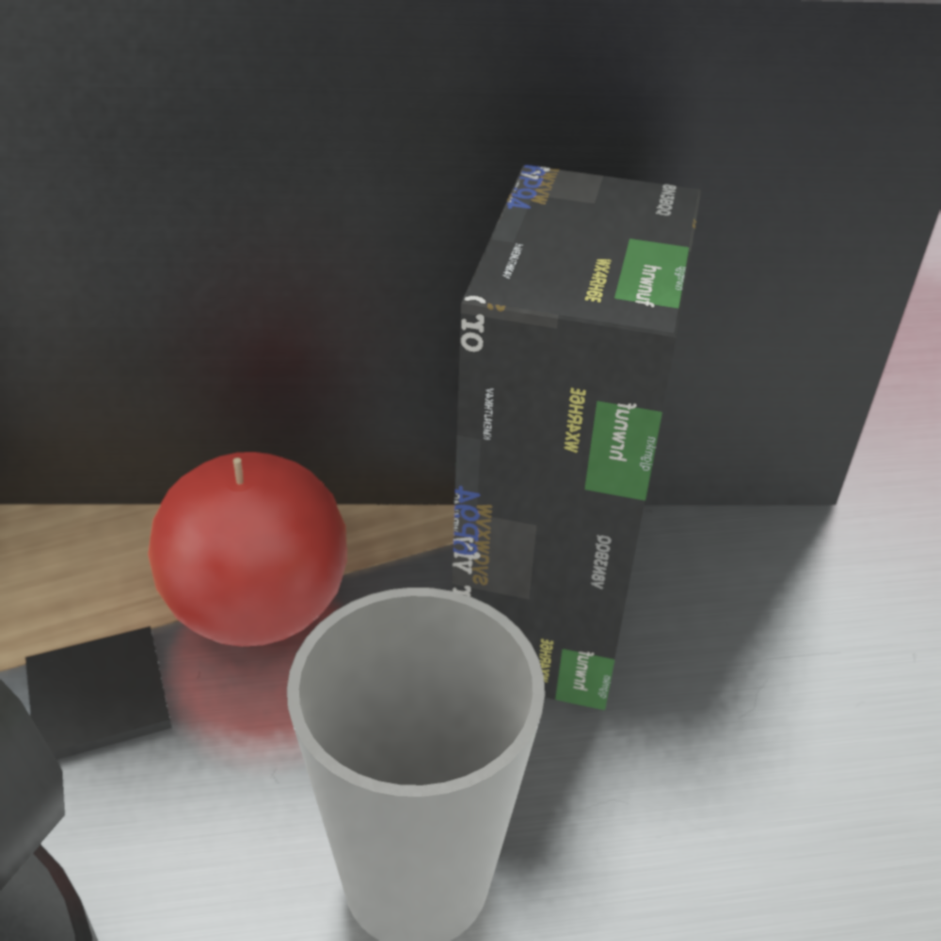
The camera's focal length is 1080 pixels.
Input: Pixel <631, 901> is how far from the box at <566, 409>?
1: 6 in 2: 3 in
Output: 1
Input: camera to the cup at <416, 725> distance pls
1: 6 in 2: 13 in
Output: 2
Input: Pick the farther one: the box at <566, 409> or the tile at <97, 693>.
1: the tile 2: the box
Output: 1
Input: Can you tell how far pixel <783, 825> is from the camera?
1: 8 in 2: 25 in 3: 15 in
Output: 3
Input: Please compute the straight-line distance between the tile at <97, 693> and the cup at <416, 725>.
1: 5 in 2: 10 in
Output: 1
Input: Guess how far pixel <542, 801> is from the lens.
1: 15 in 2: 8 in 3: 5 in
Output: 1
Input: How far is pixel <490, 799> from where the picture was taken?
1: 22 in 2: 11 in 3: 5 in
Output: 2
